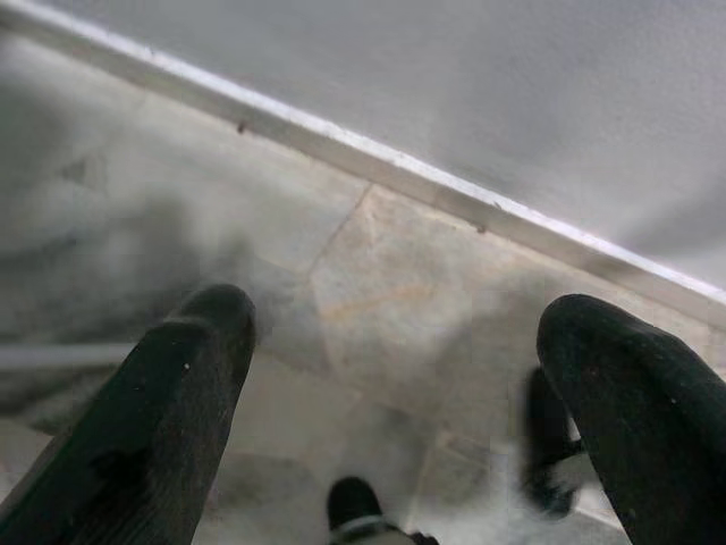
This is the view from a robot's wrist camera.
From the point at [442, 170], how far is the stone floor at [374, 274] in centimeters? 17.8 centimetres.
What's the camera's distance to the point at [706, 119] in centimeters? 36.4 centimetres.
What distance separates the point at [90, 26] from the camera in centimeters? 62.4 centimetres.
